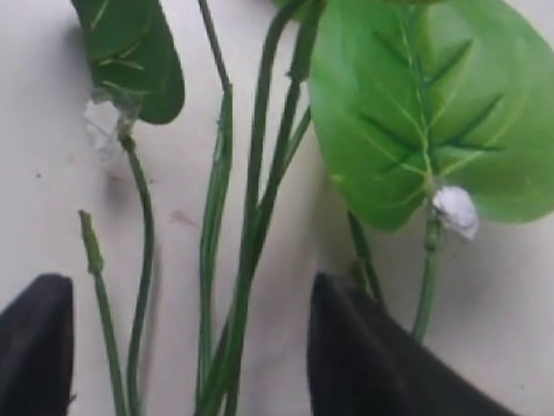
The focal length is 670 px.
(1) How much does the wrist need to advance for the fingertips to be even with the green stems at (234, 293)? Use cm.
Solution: 8.9cm
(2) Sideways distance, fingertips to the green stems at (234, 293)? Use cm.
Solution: right by 1.4cm
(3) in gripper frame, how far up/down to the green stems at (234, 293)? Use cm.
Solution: down by 5.3cm
